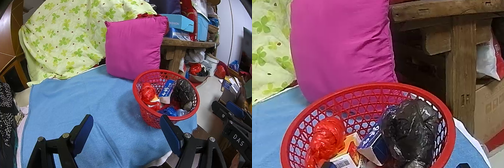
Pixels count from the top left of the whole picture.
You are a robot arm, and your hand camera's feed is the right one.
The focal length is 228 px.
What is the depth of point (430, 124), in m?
0.288
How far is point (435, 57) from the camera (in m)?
0.785
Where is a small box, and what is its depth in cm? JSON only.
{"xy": [349, 158], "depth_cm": 32.3}
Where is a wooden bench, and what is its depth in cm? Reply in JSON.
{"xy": [494, 7], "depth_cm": 60.1}
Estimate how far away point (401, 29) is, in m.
0.536
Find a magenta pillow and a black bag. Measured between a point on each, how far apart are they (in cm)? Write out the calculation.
Magenta pillow: at (341, 29), depth ≈ 45.5 cm
Black bag: at (412, 132), depth ≈ 26.9 cm
Difference across the image ≈ 23.5 cm
Depth difference = 45.5 - 26.9 = 18.6 cm
Straight-line distance = √(difference across the image² + depth difference²) = √(23.5² + 18.6²) = 30.0 cm
